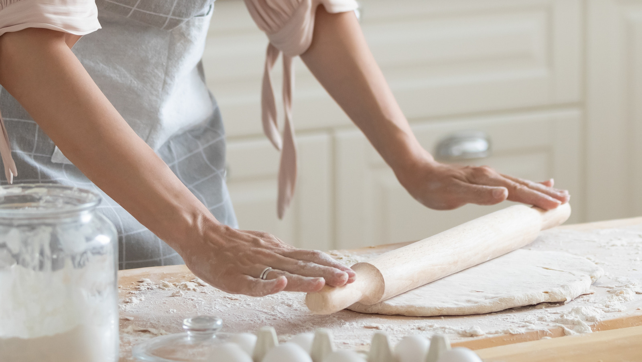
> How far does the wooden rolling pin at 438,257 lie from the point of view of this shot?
Approximately 1.083 m.
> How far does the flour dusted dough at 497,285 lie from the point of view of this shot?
Approximately 1.074 m.
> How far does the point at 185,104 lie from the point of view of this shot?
Approximately 1.306 m.
